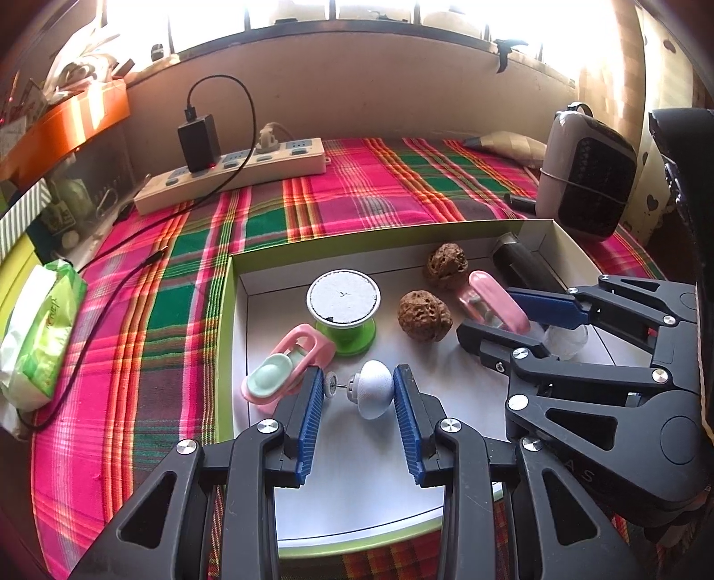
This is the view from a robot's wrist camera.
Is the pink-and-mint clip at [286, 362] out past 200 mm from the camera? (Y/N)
N
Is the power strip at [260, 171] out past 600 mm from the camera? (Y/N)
N
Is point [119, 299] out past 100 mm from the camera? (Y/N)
Y
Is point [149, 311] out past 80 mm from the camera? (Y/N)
Y
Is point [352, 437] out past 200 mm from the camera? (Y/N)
N
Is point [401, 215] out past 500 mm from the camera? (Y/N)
N
